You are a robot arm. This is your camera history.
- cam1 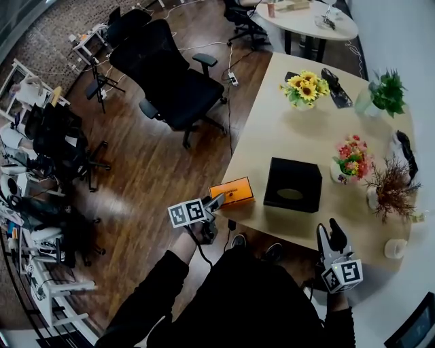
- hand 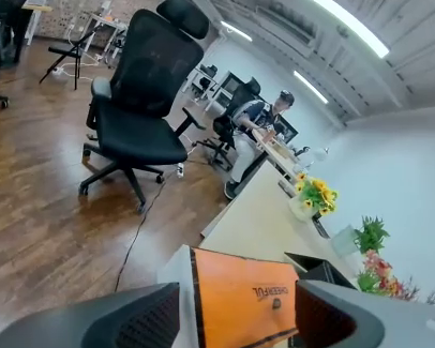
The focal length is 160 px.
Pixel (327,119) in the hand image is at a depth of 4.37 m.
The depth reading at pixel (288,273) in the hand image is 0.15 m.
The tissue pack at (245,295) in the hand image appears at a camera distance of 0.10 m.
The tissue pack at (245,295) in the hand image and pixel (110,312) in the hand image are 0.10 m apart.
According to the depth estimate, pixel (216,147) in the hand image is 2.42 m from the camera.
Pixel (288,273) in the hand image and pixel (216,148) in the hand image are 2.34 m apart.
